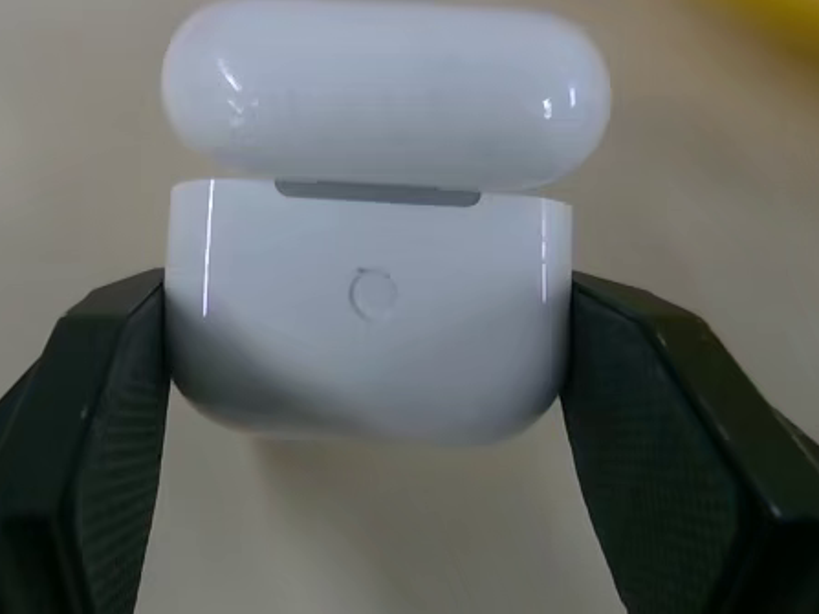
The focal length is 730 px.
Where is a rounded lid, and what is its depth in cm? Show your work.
Location: (385, 94)
Endpoints: (161, 82), (609, 105)
Size in the image = √((609 − 161)² + (105 − 82)²) = 449 px
Real size ≈ 5.1 cm
Distance = focal length × real size / size in the image = 730 × 5.1 / 449 = 8.3 cm
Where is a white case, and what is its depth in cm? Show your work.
Location: (371, 310)
Endpoints: (370, 437), (390, 3)
Size in the image = √((390 − 370)² + (437 − 3)²) = 434 px
Real size ≈ 5.1 cm
Distance = focal length × real size / size in the image = 730 × 5.1 / 434 = 8.6 cm
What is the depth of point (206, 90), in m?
0.079
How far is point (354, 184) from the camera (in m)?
0.088
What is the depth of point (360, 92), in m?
0.078
